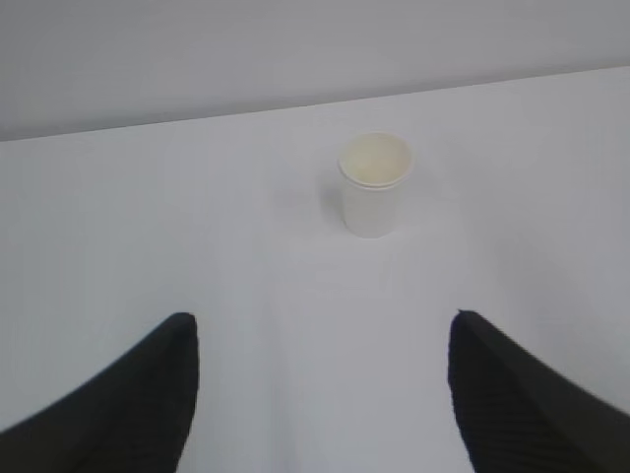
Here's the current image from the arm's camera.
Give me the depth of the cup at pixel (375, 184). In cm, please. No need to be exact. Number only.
42
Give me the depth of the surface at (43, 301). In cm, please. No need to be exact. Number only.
45
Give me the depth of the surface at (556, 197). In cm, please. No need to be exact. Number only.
52
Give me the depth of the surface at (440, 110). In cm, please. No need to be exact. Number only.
62
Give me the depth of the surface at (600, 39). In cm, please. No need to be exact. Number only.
66
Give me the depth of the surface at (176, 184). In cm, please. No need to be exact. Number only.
55
